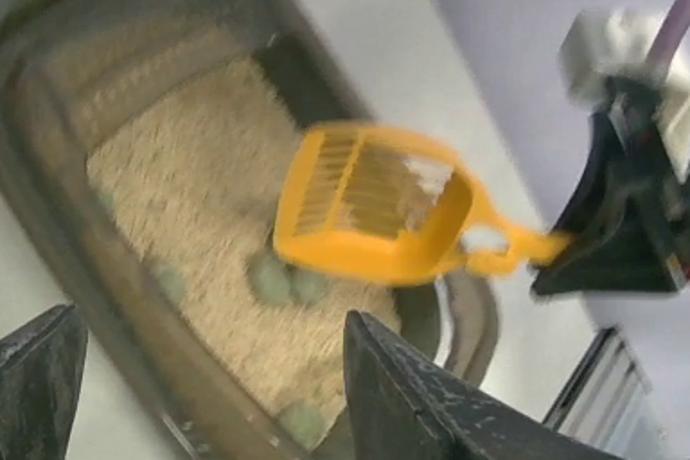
Along whichever side is longest, how long is the scoop located at (x=383, y=207)? (in meters) Answer in JSON. -> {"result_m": 0.168}
